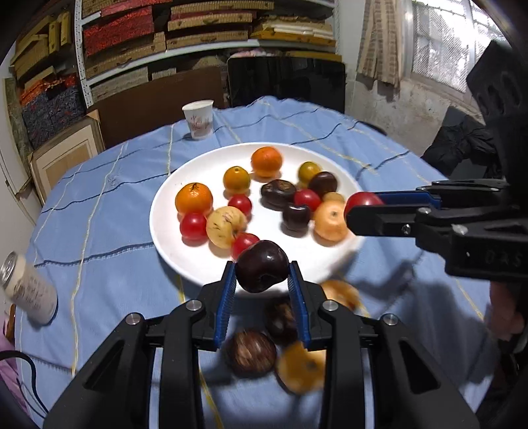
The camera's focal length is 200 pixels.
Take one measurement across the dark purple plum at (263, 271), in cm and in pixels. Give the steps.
Real size ~ 2.7 cm
Edges: (250, 246), (271, 286)
Apparent size = sqrt((271 - 250)**2 + (286 - 246)**2) = 45 px
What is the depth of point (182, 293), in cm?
18.0
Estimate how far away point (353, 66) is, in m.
1.23
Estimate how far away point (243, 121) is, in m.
0.51
